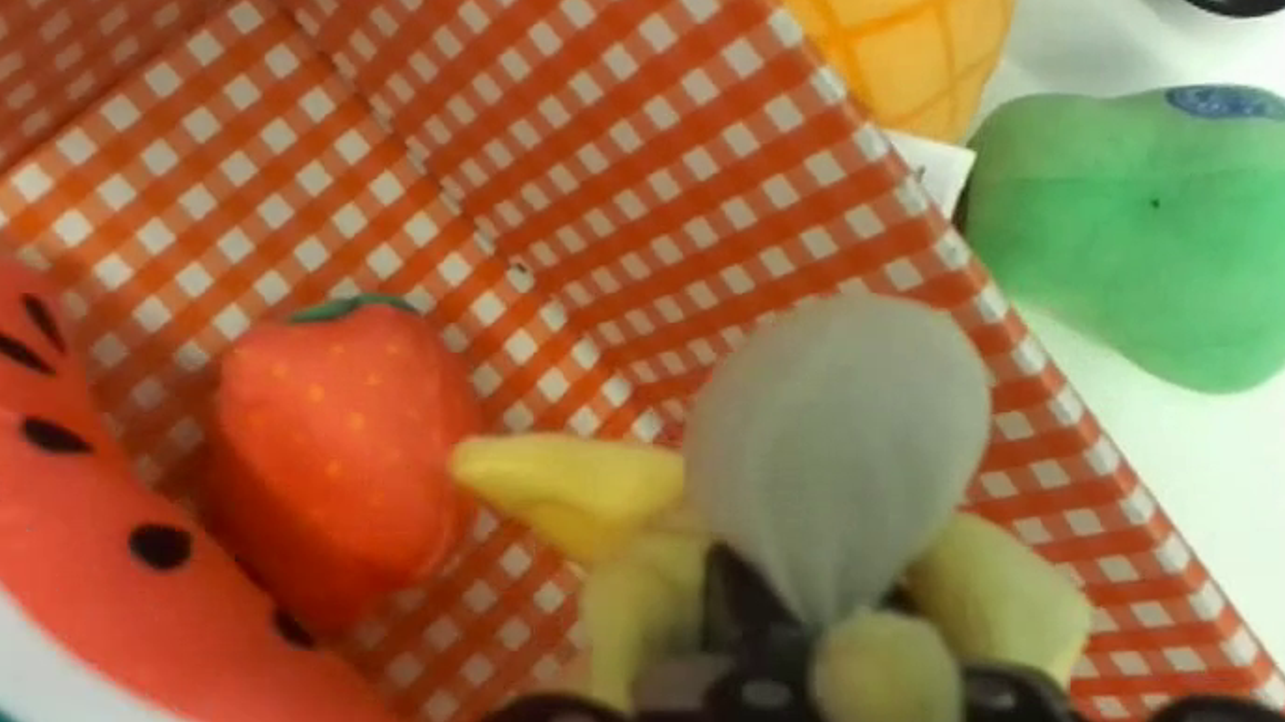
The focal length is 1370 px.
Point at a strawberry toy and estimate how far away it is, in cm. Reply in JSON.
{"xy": [347, 398], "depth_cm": 22.2}
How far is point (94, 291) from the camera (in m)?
0.256
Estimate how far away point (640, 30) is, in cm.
21.9
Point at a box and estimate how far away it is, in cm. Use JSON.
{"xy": [263, 49], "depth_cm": 26.9}
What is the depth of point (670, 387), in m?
0.284
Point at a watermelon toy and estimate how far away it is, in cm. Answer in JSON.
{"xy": [114, 715], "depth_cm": 17.4}
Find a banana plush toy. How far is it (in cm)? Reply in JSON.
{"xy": [836, 435], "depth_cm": 16.2}
